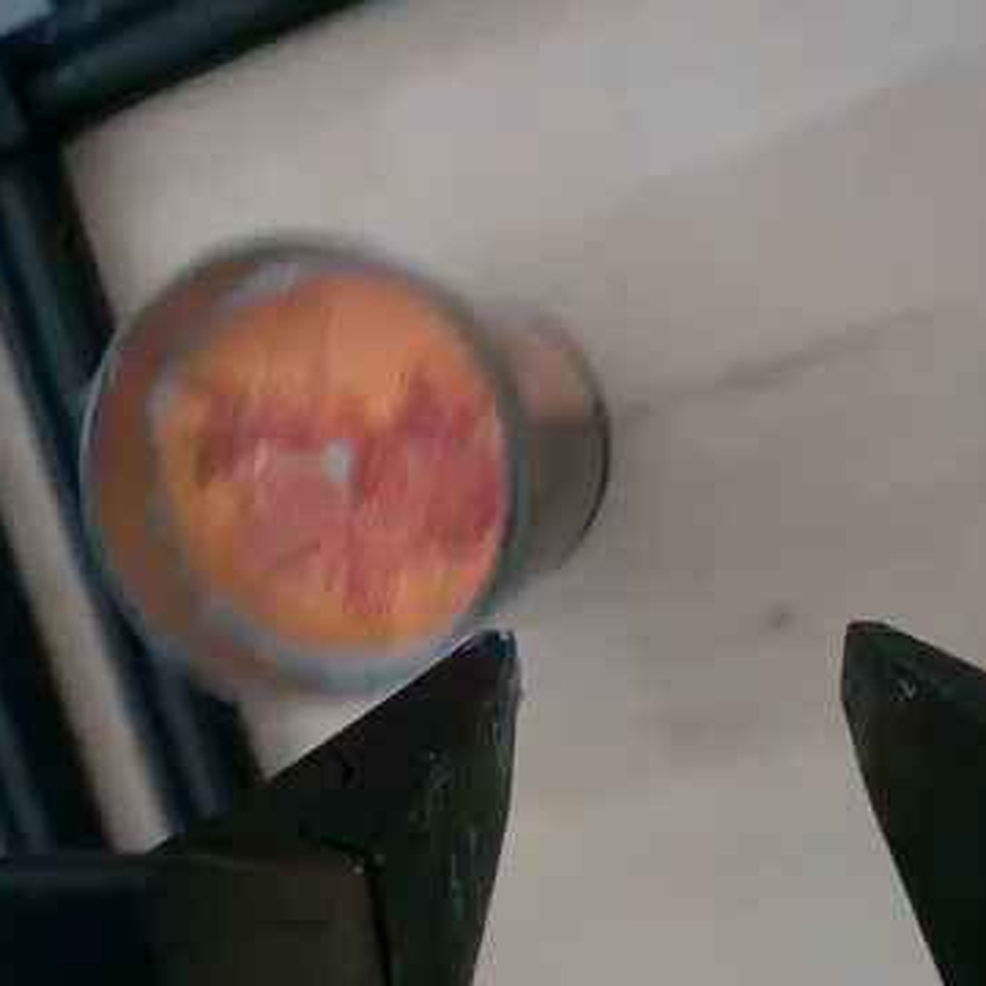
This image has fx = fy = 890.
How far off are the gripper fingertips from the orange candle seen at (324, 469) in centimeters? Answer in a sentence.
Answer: The straight-line distance between the gripper tips and the orange candle seen at (324, 469) is 6.3 centimeters.
